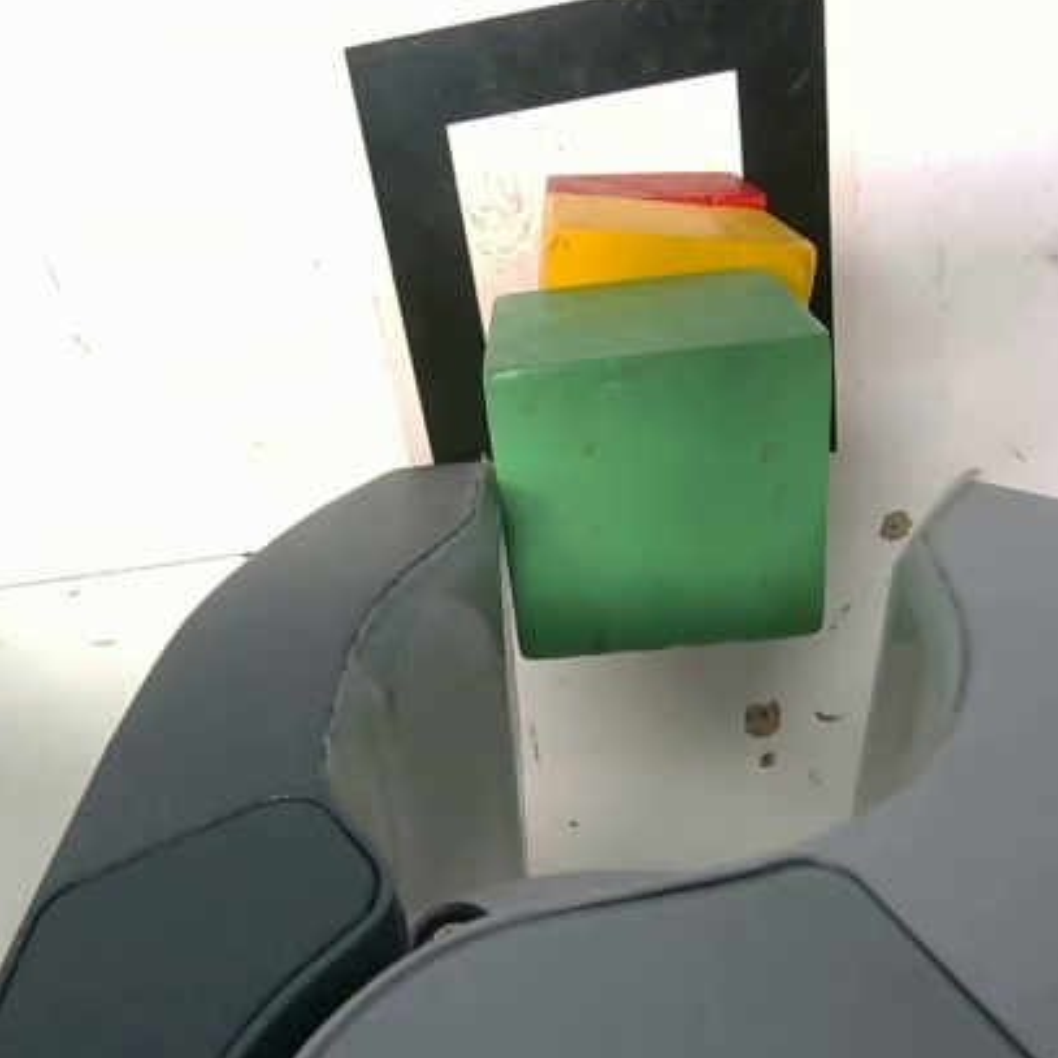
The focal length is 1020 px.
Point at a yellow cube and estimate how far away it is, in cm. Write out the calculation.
Pixel: (596, 240)
Edges: (543, 239), (815, 256)
Size in the image = √((815 − 543)² + (256 − 239)²) = 273 px
Actual size ≈ 4.2 cm
Distance = focal length × actual size ÷ size in the image = 1020 × 4.2 ÷ 273 = 15.7 cm
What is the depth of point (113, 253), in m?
0.231
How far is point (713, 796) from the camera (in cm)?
29.6
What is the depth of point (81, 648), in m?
0.281
